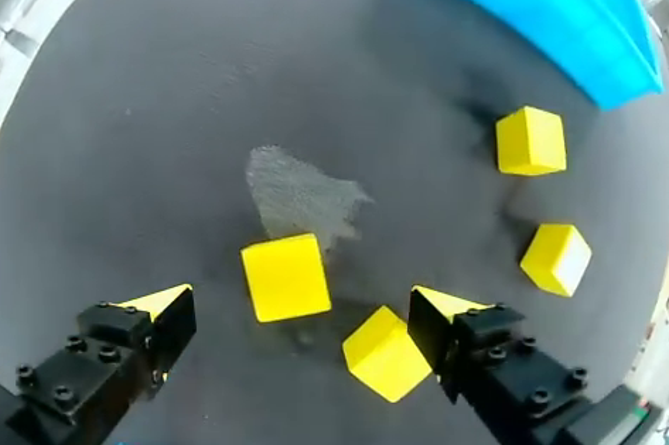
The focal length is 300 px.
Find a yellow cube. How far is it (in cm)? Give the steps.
Location: (284, 271)
Opposite edges: (249, 286), (322, 271)
Span in the image = sqrt((322 - 249)^2 + (286 - 271)^2) = 75 px
True span ≈ 3.0 cm
Distance = focal length * true span / span in the image = 300 * 3.0 / 75 = 12.0 cm
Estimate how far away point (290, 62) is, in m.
0.152
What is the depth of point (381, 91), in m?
0.149
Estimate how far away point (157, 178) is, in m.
0.146
